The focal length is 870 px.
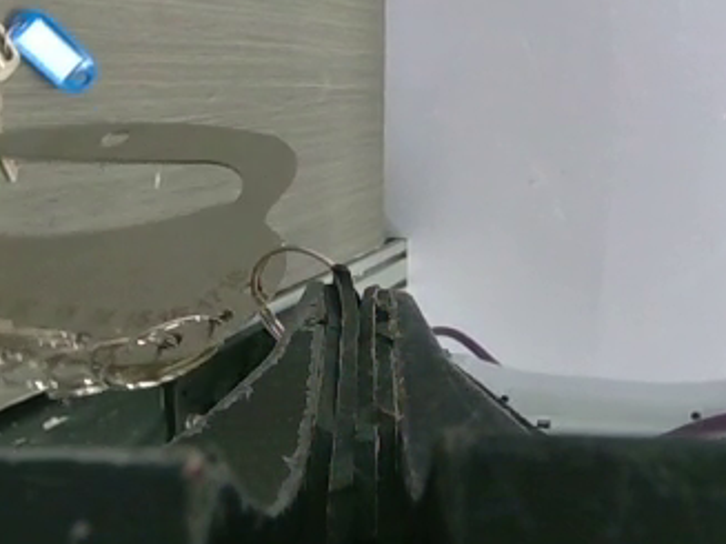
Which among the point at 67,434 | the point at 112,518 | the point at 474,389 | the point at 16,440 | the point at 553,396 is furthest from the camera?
the point at 553,396

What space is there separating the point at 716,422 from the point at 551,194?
1.229ft

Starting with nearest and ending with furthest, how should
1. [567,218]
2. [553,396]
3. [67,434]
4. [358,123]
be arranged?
1. [67,434]
2. [553,396]
3. [358,123]
4. [567,218]

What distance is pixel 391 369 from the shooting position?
10.5 centimetres

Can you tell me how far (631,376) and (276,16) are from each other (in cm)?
46.6

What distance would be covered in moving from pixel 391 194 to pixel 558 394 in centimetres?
39.2

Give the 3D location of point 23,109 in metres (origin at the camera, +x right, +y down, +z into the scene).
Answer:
(-0.160, -0.077, 0.407)

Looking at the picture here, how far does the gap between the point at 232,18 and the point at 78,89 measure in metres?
0.165

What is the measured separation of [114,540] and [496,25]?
0.805 metres

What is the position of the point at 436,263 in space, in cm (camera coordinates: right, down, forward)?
(7.3, -1.0, 86.6)

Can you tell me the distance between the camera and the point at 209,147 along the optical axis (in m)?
0.554

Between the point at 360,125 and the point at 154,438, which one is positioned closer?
the point at 154,438

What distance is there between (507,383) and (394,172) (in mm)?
356

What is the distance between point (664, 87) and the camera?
747mm

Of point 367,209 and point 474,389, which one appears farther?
point 367,209

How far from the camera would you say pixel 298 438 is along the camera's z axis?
85 millimetres

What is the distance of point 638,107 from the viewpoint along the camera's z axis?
2.495 feet

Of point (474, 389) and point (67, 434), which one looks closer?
point (474, 389)

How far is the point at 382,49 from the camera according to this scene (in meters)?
0.797

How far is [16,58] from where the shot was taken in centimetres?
39.5

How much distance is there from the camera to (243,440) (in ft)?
0.279

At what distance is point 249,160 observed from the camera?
1.961 feet

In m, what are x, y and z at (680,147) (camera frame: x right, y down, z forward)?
(0.280, -0.110, 0.754)
